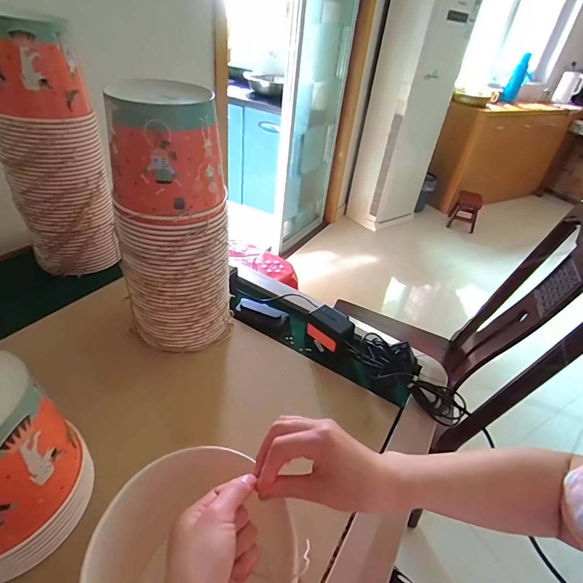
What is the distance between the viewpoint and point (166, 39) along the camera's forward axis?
1.166 m

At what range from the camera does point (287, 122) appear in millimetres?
1977

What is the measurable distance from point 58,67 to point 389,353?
2.308 feet

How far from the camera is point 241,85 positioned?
2.507m

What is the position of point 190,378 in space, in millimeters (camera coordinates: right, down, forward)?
(-233, 201, 838)

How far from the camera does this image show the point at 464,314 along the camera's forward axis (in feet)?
6.486

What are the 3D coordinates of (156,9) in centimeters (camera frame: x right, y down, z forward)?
(-40.6, -84.9, 109.4)

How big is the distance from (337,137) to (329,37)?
676mm

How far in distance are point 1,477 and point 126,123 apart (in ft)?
1.238

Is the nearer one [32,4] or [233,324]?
[233,324]

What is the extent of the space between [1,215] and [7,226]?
2.7 centimetres

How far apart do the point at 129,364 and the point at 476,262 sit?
8.228 ft

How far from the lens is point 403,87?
2.240 meters

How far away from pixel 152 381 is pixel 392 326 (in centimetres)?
79.2

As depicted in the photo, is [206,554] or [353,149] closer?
[206,554]

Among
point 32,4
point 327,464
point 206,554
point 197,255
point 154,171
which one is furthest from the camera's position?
point 32,4

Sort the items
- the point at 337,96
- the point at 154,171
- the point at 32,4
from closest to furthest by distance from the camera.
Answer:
the point at 154,171
the point at 32,4
the point at 337,96

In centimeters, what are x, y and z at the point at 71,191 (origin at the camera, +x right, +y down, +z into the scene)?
(-41.0, -18.6, 67.7)

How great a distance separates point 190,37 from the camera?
45.54 inches

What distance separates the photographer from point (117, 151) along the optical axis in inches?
17.45

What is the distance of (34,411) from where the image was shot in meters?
0.330

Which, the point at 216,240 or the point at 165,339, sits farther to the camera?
the point at 165,339

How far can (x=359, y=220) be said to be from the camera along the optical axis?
107.40 inches
